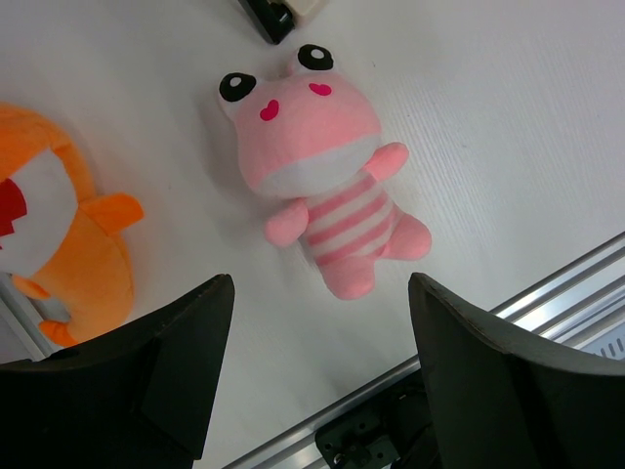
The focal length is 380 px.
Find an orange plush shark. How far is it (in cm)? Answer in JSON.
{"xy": [62, 244], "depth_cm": 25.7}
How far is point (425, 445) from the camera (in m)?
0.287
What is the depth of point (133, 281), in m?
0.341
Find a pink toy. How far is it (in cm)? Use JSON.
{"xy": [311, 150], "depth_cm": 26.2}
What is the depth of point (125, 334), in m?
0.087
